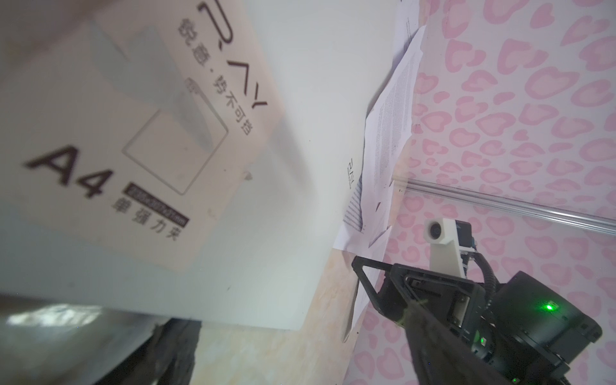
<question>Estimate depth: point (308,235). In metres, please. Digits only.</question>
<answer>0.194</answer>
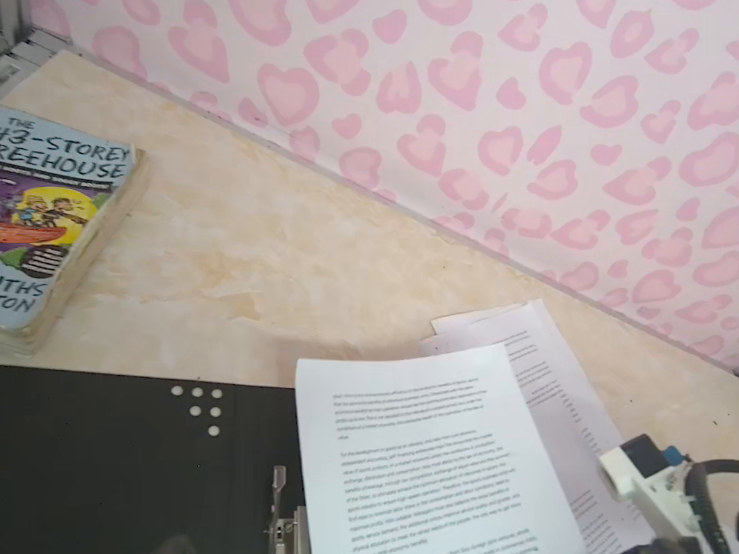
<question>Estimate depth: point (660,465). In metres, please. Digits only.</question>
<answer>0.337</answer>
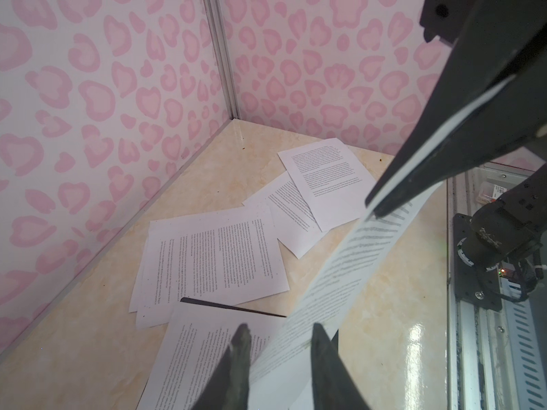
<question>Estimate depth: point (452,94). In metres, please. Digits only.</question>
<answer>0.077</answer>
